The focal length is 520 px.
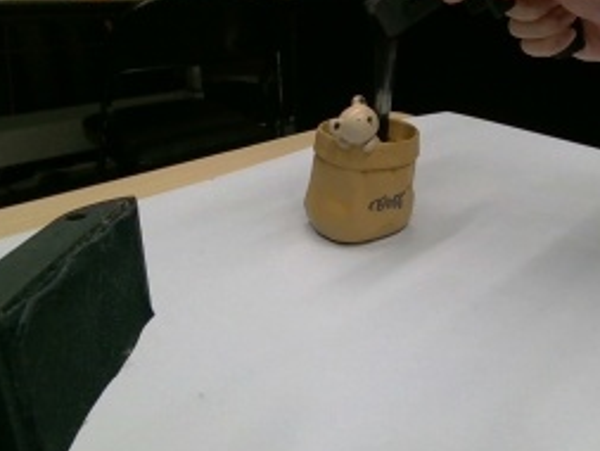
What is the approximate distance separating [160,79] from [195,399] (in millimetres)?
1939

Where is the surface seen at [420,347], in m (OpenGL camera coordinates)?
(0.067, -0.068, -0.281)

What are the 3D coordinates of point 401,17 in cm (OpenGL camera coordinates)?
(6.5, 13.2, -31.9)

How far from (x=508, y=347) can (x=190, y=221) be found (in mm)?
254

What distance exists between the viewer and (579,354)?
0.27 m

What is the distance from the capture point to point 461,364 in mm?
268

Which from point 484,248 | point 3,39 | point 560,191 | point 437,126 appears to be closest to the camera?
point 484,248

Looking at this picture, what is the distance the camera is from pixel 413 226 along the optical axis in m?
0.41

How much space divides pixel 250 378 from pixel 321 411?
0.136ft

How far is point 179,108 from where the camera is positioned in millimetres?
1613

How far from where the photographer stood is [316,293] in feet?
1.08

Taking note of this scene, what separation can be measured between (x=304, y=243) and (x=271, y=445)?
18.0cm

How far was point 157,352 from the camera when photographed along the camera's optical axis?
0.925 ft

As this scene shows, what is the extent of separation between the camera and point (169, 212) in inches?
17.05

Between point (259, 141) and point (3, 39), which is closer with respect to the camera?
point (259, 141)

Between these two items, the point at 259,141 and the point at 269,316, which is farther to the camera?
the point at 259,141

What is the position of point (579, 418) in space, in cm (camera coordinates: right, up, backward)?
(13.3, -9.2, -23.4)

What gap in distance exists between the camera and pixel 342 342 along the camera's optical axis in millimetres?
285

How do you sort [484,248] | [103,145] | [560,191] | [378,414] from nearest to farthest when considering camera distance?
1. [378,414]
2. [484,248]
3. [560,191]
4. [103,145]

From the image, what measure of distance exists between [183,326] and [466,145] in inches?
16.39

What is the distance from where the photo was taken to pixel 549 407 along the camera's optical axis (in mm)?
240

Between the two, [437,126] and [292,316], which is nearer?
[292,316]

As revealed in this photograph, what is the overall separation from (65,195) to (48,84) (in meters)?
1.86
